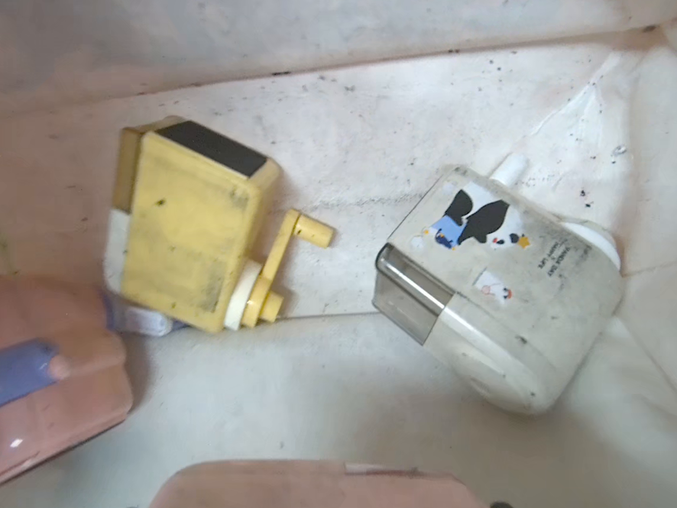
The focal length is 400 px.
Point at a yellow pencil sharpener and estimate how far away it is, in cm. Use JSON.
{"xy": [195, 184], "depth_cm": 16.5}
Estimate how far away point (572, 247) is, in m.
0.15
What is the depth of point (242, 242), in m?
0.17
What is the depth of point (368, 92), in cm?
18.2
